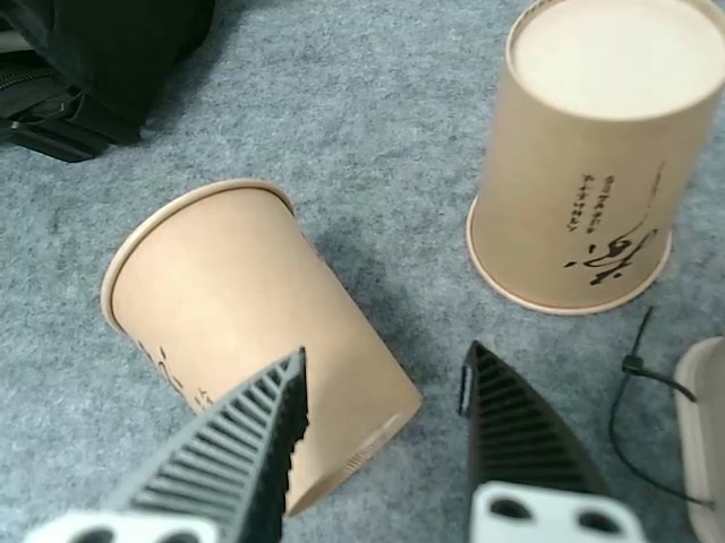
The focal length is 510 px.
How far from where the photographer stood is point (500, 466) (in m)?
0.084

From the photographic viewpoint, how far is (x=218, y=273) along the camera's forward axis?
0.497ft

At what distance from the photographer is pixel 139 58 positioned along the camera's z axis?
0.265 m

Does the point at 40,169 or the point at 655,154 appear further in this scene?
the point at 40,169

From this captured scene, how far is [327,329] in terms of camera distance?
0.150 m

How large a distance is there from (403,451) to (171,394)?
3.89 inches

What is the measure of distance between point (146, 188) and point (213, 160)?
0.125 ft

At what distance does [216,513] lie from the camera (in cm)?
7.7

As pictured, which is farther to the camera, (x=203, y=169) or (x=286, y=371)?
(x=203, y=169)

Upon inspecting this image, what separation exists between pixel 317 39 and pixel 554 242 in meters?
0.205

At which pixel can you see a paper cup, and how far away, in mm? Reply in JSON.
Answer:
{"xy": [244, 318], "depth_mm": 147}

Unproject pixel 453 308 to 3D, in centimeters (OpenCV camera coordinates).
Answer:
(3.7, 1.4, 20.4)

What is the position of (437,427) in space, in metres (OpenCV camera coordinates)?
(0.028, 0.056, 0.184)

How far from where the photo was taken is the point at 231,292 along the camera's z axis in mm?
150

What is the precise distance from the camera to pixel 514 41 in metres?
0.139

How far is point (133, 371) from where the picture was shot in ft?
0.723

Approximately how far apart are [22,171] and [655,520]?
347mm

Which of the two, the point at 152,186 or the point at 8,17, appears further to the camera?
the point at 152,186
